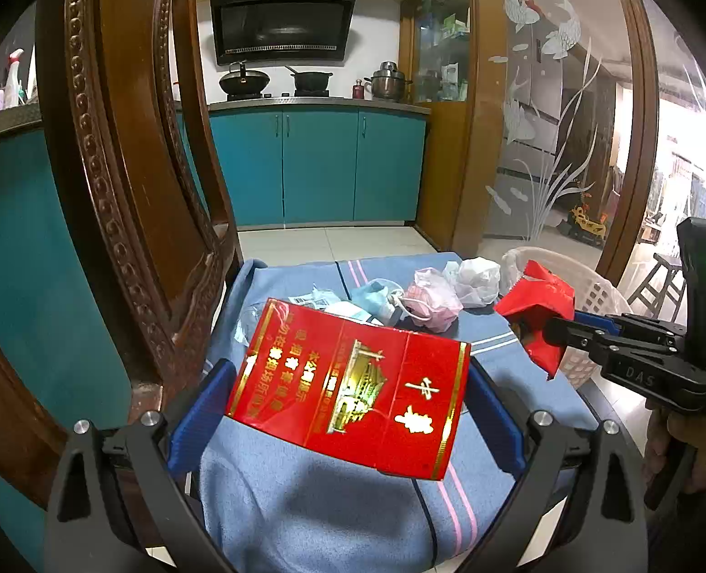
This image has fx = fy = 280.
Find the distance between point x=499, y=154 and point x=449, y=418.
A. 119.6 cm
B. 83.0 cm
A
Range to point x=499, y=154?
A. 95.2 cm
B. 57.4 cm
A
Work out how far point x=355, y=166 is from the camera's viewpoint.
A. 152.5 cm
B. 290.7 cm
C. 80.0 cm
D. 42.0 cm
A
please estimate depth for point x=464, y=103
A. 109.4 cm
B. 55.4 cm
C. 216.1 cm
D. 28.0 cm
A
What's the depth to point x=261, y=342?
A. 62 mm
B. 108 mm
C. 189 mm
B
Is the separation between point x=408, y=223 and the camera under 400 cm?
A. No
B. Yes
B
